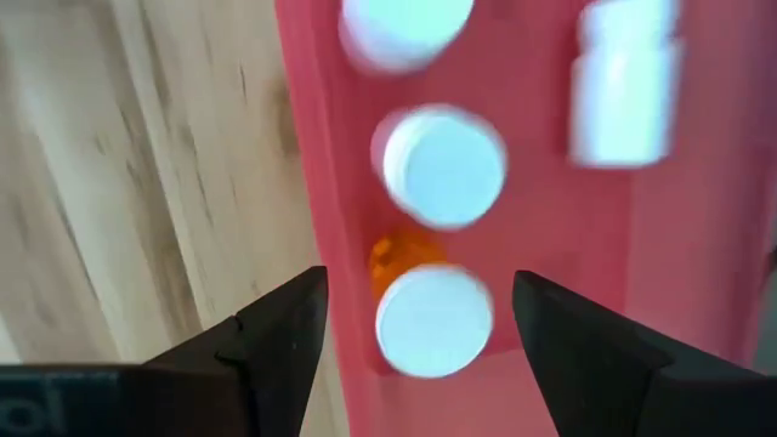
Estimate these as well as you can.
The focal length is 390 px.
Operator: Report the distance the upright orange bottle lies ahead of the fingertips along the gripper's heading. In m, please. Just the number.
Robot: 0.029
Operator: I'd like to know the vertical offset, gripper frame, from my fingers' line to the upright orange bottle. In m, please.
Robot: down: 0.029
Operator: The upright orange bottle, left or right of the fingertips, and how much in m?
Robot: right: 0.006
